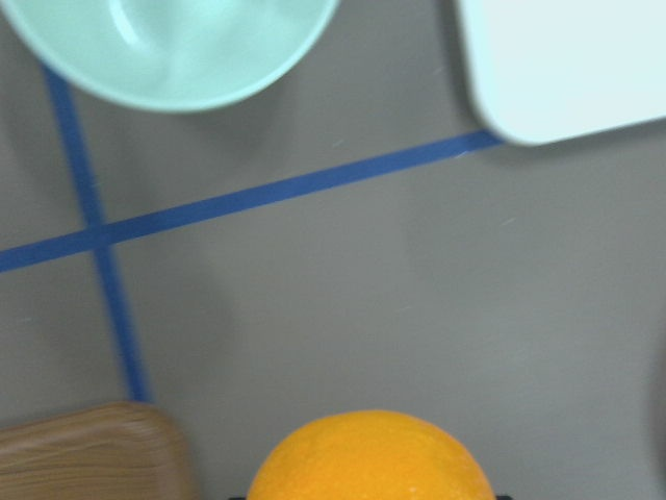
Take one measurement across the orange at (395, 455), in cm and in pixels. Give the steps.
Real size ≈ 6.3 cm
Opposite edges: (270, 455), (469, 455)
Size in the image = 469 − 270 = 199 px
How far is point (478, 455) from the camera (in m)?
0.26
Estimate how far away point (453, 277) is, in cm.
25.6
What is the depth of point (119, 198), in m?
0.23
